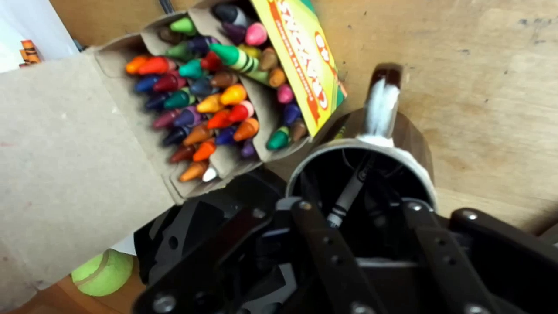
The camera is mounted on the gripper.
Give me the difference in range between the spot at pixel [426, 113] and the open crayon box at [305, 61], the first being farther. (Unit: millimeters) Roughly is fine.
Close to 42 millimetres.
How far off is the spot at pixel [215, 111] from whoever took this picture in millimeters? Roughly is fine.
147 millimetres from the camera.
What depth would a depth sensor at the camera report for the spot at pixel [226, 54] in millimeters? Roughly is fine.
Approximately 127 millimetres.
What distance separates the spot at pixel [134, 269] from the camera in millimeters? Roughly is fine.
The depth is 397 millimetres.
